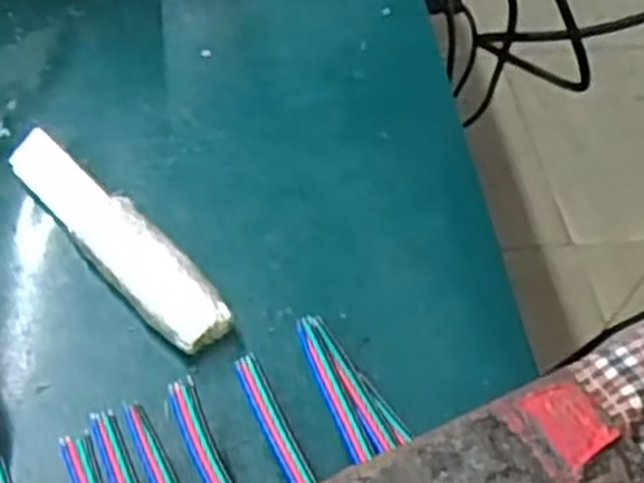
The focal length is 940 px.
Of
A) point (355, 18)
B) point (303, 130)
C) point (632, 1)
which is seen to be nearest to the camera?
point (303, 130)

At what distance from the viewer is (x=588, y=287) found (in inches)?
46.35

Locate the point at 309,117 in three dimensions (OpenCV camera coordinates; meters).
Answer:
(-0.004, -0.043, 0.328)

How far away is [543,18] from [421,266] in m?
1.274

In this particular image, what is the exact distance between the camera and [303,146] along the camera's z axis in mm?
318

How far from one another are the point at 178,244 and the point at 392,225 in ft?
0.219

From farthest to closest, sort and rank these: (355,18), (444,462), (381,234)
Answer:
1. (355,18)
2. (381,234)
3. (444,462)

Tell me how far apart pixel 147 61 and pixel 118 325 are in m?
0.121

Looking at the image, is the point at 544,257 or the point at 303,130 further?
the point at 544,257

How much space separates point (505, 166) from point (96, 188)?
3.434ft

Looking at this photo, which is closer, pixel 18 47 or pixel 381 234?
pixel 381 234

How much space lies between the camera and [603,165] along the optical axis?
131.2 cm

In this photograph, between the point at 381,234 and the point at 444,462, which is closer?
the point at 444,462

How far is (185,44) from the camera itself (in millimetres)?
354

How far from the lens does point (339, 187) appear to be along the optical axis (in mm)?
306

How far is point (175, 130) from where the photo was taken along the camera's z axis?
32.2cm

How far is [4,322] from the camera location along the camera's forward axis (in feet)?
0.874

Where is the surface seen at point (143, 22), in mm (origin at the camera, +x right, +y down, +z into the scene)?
(-70, -86, 364)

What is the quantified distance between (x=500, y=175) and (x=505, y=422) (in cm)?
110.0

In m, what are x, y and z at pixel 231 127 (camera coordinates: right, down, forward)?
(-0.031, -0.039, 0.322)

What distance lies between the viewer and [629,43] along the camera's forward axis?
144.4 cm

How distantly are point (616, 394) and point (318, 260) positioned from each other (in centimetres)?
13.6

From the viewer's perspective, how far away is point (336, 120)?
0.327 metres
